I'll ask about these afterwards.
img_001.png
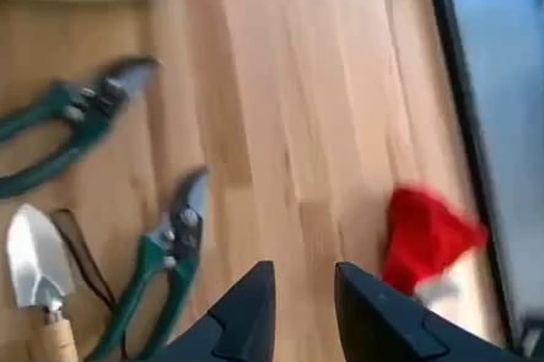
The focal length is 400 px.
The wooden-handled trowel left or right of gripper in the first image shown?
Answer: Left
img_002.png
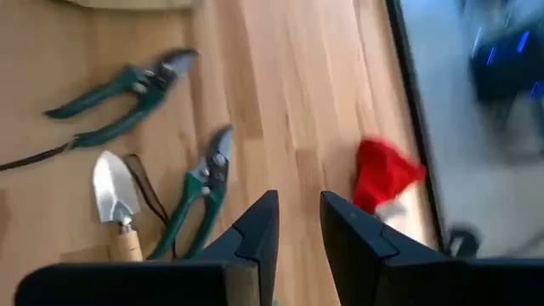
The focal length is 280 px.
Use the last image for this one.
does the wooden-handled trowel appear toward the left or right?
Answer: Left
